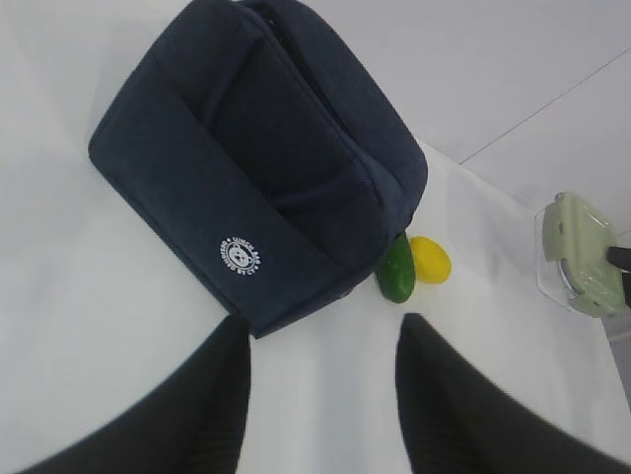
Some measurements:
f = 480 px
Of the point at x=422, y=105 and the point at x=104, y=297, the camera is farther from the point at x=422, y=105.
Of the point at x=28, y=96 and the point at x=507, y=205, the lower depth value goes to the point at x=28, y=96.
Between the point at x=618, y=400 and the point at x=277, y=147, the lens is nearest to the point at x=277, y=147.
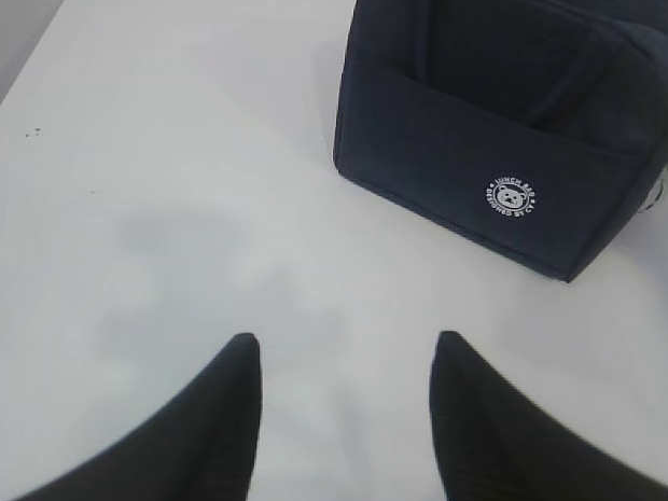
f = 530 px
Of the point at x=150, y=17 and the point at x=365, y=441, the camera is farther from the point at x=150, y=17.
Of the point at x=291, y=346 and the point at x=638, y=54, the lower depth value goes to the point at x=638, y=54.
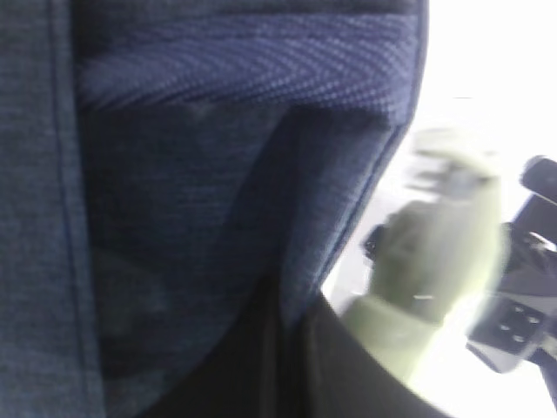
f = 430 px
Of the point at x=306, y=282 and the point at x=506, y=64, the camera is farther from the point at x=506, y=64.
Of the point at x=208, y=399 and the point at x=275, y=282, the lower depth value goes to the point at x=208, y=399.
